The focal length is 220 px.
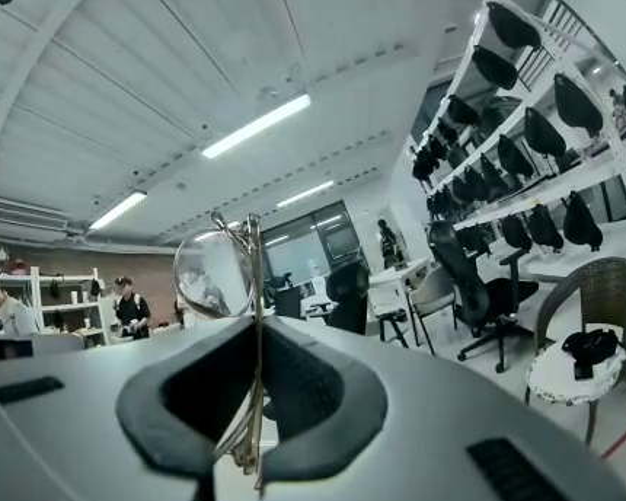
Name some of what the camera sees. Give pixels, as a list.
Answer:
- glasses [213, 271]

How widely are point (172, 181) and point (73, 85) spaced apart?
189.8 centimetres

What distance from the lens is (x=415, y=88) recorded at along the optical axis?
2460 mm

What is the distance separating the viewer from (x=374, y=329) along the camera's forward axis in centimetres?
166.6

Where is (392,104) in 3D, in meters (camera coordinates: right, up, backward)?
(1.248, 2.048, -2.765)

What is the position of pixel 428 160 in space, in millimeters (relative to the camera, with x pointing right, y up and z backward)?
(1144, 810, -1955)

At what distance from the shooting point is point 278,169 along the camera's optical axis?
11.556 feet

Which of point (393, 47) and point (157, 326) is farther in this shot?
point (157, 326)

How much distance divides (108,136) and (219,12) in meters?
1.60

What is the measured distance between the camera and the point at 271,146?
2779mm

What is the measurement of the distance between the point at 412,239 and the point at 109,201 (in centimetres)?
575.9

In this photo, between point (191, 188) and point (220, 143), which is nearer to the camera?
point (220, 143)

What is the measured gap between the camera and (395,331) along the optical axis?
5.667 ft

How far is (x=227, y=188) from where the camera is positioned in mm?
3506

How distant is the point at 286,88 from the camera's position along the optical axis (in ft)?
6.11

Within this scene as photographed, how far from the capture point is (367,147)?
12.123ft

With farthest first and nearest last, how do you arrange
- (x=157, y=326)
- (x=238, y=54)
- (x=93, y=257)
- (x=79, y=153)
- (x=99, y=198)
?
(x=157, y=326) > (x=93, y=257) > (x=99, y=198) > (x=79, y=153) > (x=238, y=54)

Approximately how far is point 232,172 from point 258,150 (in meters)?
0.60
